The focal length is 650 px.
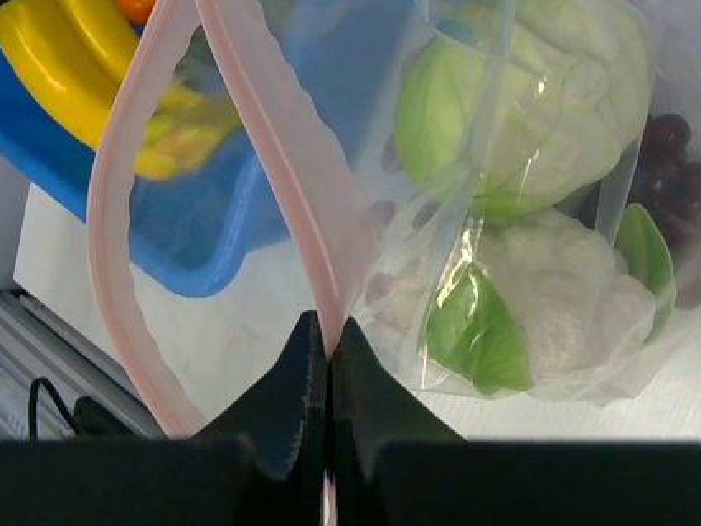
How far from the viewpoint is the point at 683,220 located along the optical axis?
33.0 cm

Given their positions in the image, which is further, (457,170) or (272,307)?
(272,307)

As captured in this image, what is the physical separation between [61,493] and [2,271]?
2.670ft

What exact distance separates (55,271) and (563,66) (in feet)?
1.90

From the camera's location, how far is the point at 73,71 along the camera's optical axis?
1.165 ft

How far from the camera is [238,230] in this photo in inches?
13.54

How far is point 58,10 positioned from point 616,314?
0.33 meters

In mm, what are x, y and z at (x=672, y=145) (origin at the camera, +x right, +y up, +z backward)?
(168, 61, -336)

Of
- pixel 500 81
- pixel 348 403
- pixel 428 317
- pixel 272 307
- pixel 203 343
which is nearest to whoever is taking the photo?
pixel 348 403

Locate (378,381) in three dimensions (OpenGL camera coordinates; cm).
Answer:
(0.4, -1.9, -10.3)

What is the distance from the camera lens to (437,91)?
0.23m

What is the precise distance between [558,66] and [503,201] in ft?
0.17

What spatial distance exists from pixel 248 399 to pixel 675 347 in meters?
0.31

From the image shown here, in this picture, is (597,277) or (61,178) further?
(61,178)

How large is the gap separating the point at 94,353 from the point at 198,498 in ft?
2.17

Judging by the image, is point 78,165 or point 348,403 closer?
point 348,403

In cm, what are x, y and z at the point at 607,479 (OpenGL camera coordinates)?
(1.3, -1.1, -3.4)

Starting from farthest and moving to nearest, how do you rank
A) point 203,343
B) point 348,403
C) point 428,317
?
1. point 203,343
2. point 428,317
3. point 348,403

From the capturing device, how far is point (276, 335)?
49.5 centimetres

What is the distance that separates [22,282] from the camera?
696 mm

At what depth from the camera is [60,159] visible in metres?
0.47

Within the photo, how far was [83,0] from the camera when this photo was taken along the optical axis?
1.171 feet

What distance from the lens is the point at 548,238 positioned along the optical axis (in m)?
0.25
